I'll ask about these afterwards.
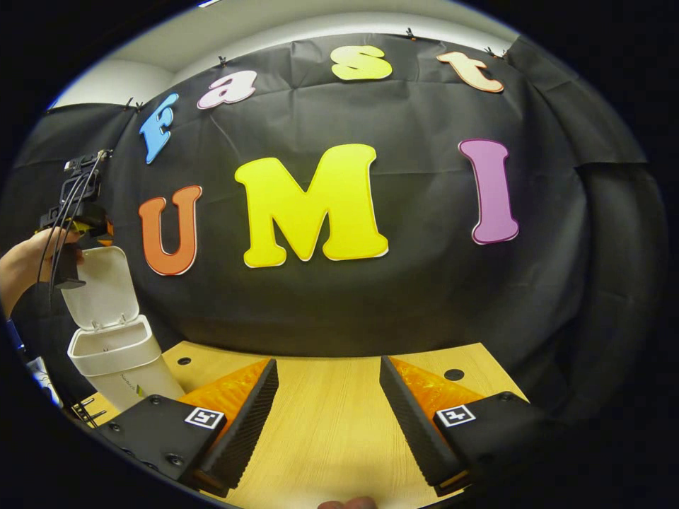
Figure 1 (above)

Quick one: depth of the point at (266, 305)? 23.0 in
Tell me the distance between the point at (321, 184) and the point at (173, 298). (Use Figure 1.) 25.0 in
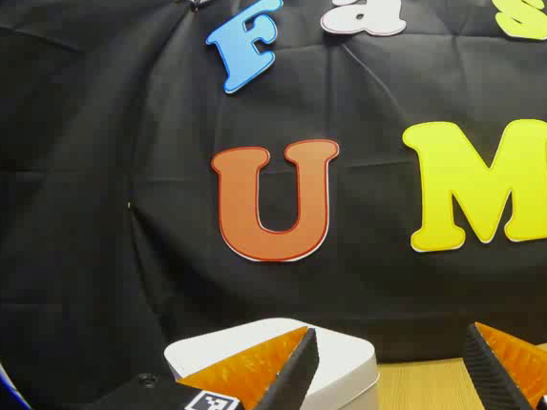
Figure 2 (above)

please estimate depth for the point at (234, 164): 28.0 in
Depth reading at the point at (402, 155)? 22.3 in
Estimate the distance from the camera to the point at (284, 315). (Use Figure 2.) 25.1 in
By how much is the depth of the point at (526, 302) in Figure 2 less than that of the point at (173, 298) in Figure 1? 6.0 in
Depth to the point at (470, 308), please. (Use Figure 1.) 21.6 in
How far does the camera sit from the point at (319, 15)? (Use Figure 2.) 27.7 in
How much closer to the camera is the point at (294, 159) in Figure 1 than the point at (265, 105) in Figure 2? 7.8 in
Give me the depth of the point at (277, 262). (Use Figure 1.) 21.5 in
